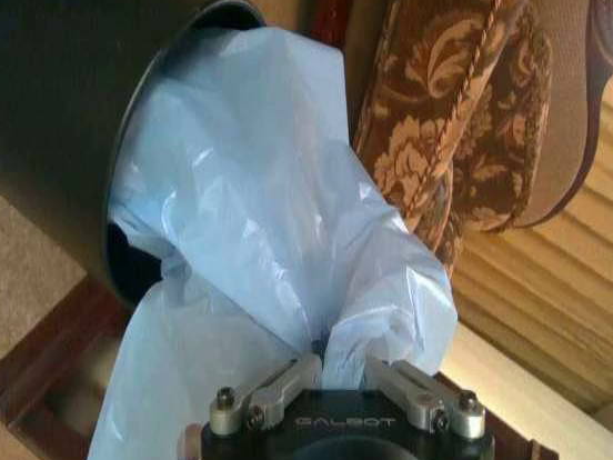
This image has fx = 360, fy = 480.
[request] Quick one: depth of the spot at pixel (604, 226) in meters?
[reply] 2.140 m
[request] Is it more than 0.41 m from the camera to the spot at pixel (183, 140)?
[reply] Nope
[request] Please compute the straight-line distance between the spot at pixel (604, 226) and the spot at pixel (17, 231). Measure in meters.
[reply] 2.752 m
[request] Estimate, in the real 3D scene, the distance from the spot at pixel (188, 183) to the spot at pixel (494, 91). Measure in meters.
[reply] 1.285 m
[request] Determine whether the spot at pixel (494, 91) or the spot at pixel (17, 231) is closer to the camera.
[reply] The spot at pixel (17, 231)
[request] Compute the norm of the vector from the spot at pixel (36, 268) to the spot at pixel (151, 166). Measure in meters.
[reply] 0.421 m
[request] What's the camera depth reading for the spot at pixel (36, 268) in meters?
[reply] 0.526 m
